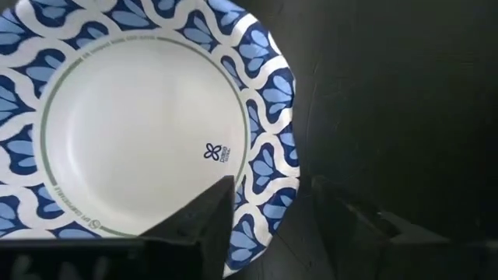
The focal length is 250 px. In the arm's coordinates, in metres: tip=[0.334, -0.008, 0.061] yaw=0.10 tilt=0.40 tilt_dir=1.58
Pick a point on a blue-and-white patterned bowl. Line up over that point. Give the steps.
Blue-and-white patterned bowl: at (57, 32)
Where the gripper would land: (266, 178)
Gap right in the image ≈ -0.119 m
Gap up in the image ≈ 0.084 m
Image right, in the arm's axes = (cos(yaw), sin(yaw)) = (cos(0.10), sin(0.10)) = (0.995, 0.100)
Image up, in the arm's axes = (-sin(yaw), cos(yaw)) = (-0.100, 0.995)
Move = gap right × image right + gap up × image up = -0.119 × (0.995, 0.100) + 0.084 × (-0.100, 0.995) = (-0.127, 0.072) m
Target = tip + move = (0.334, -0.008) + (-0.127, 0.072) = (0.207, 0.064) m
Distance to move = √((-0.127)² + 0.072²) = 0.146 m
Lined up to begin with (within 0.02 m)? 0.146 ≥ 0.02, so no
